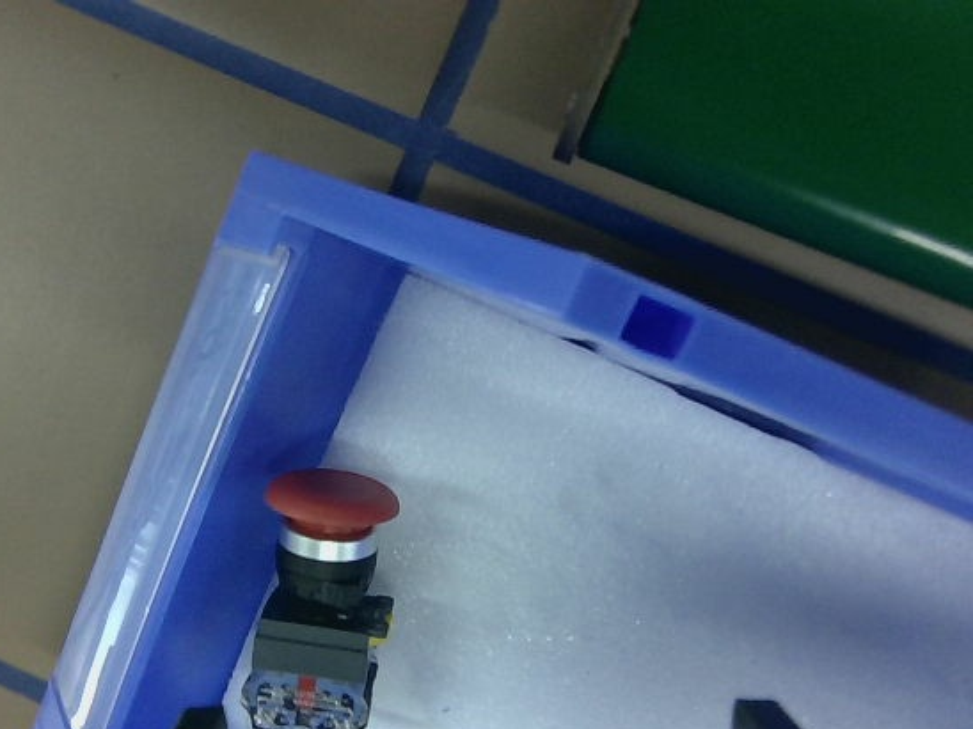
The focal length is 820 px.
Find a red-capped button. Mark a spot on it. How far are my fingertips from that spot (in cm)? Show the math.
Where the fingertips would meet: at (473, 723), depth ~ 16.0 cm
Red-capped button: at (324, 504), depth ~ 22.8 cm
Ahead = object depth - fingertip depth = 22.8 - 16.0 = 6.8 cm
Right of the fingertips ~ -3.6 cm
Down from the fingertips ~ -3.6 cm
Straight-line distance = sqrt(ahead**2 + right**2 + down**2) = sqrt(6.8**2 + (-3.6)**2 + (-3.6)**2) = 8.5 cm
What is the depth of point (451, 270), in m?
0.162
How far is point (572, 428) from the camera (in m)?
0.254
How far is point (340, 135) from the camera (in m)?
0.275
